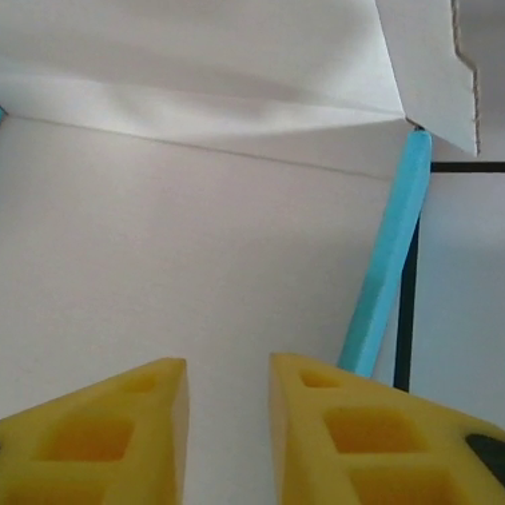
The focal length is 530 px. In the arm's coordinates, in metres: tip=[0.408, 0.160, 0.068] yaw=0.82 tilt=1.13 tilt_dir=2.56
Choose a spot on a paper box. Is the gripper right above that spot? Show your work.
Paper box: pixel (246, 20)
Spot straight below the gripper: (301, 443)
Error right in the image ≈ 0.012 m, ignoring height (the point only appears left of the landing spot because of the viewpoint)
Error up in the image ≈ 0.081 m
Image right, in the arm's axes = (cos(yaw), sin(yaw)) = (cos(0.82), sin(0.82)) = (0.682, 0.731)
Image up, in the arm's axes = (-sin(yaw), cos(yaw)) = (-0.731, 0.682)
Move = error right * image right + error up * image up = 0.012 * (0.682, 0.731) + 0.081 * (-0.731, 0.682) = (-0.051, 0.064) m
Target = tip + move = (0.408, 0.160) + (-0.051, 0.064) = (0.357, 0.224) m
Distance to move = sqrt((-0.051)^2 + 0.064^2) = 0.082 m
Lined up (within 0.02 m)? 0.082 >= 0.02, so no
